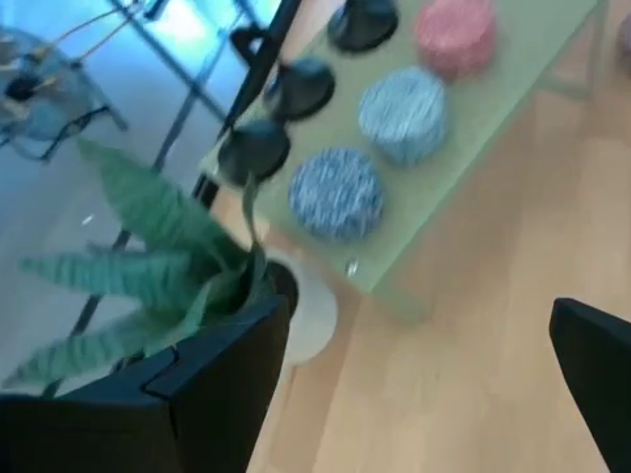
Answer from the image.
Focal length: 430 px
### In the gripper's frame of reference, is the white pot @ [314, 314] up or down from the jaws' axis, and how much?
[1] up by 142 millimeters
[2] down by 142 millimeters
2

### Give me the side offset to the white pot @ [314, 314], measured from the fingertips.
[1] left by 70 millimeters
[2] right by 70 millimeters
1

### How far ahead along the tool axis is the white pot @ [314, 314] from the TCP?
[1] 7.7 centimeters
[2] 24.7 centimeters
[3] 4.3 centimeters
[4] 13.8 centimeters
2

